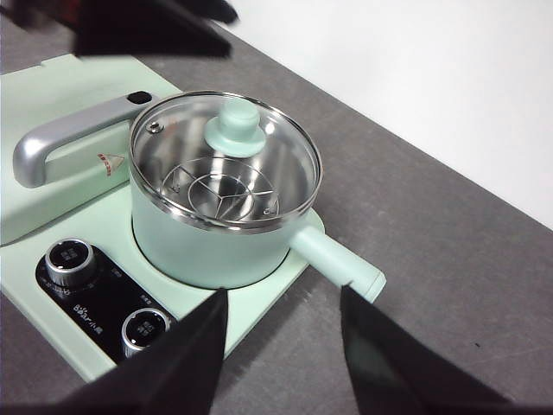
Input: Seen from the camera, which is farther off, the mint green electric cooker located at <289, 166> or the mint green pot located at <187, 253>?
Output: the mint green electric cooker
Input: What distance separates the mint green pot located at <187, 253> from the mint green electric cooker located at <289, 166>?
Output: about 123 millimetres
